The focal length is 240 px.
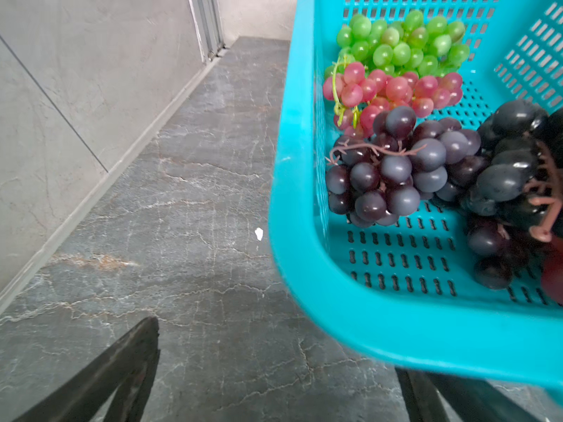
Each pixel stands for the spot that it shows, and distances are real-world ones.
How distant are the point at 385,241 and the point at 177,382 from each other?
15.7 cm

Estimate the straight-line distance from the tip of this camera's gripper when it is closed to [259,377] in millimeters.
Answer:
59

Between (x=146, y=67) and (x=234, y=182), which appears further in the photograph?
(x=146, y=67)

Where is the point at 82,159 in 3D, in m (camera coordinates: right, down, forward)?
(-0.225, -0.054, 0.258)

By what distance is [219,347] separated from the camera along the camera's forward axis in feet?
0.48

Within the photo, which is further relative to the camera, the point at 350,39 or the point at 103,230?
the point at 350,39

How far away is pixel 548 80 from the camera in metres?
0.21

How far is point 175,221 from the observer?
0.19 m

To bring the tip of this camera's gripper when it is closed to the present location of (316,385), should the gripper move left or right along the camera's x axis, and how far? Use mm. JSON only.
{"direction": "right", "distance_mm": 22}

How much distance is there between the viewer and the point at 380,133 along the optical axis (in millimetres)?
177

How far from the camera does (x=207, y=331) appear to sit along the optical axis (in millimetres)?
150

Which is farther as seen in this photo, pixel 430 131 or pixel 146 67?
pixel 146 67

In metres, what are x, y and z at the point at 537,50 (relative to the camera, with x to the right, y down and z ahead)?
(0.243, -0.143, 0.225)

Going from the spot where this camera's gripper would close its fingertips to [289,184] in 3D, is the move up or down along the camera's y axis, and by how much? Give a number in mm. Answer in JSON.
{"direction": "up", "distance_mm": 55}

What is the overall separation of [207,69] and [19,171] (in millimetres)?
326

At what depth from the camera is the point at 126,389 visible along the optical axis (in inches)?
3.21

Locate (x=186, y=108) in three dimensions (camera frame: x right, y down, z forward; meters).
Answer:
(-0.114, -0.116, 0.277)

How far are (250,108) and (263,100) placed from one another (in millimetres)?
21

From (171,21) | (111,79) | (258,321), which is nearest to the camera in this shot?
(258,321)

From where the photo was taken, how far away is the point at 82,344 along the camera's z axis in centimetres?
14.6

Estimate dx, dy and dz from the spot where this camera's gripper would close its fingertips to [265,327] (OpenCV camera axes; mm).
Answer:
(-8, 22, 54)

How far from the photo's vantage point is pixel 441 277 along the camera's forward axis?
0.16 m

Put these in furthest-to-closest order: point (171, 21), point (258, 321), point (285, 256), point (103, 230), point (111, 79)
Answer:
point (171, 21) → point (111, 79) → point (103, 230) → point (258, 321) → point (285, 256)

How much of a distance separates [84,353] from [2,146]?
7.04 inches

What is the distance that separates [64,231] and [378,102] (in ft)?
1.15

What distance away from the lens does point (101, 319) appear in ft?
0.51

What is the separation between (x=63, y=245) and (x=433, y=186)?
27.6 centimetres
